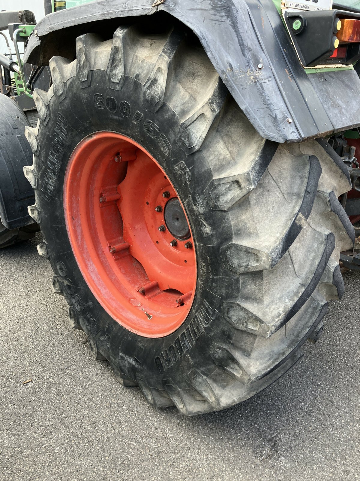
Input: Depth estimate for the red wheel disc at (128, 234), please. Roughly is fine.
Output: I'd estimate 281 centimeters.
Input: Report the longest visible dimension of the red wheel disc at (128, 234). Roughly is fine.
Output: It comes to about 94 centimeters.
